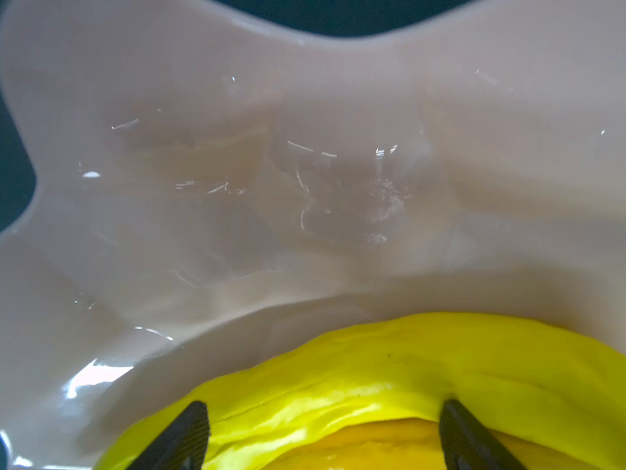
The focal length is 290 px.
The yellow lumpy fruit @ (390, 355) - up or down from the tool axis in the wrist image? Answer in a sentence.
Go up to aim at the yellow lumpy fruit @ (390, 355).
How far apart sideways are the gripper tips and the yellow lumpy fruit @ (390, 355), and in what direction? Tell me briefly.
Something like 24 mm to the right.
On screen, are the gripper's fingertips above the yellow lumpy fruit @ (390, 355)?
No.
